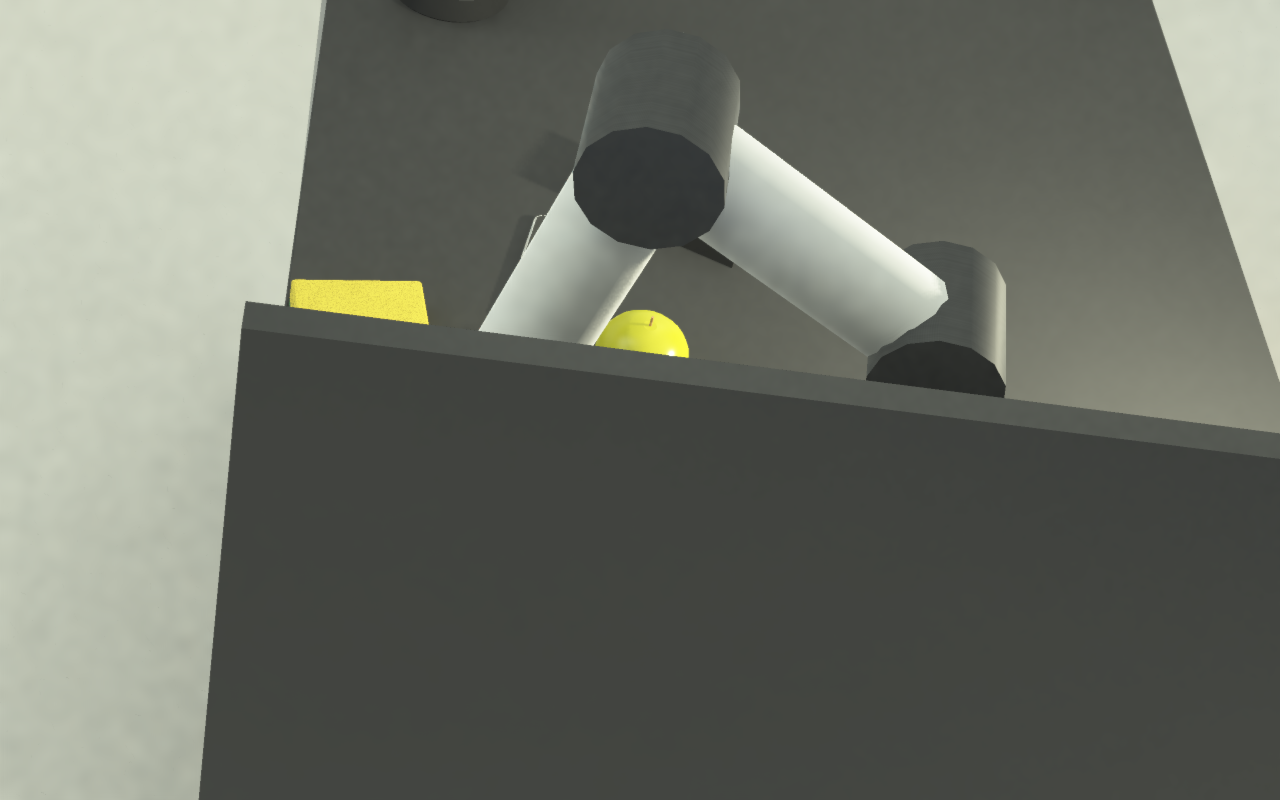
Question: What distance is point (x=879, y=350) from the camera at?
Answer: About 1.28 m

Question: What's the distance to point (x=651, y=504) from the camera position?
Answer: About 1.15 m

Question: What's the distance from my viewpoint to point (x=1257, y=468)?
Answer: About 1.14 m

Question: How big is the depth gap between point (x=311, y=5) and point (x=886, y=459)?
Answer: About 2.25 m

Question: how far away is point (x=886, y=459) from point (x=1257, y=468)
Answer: About 0.21 m

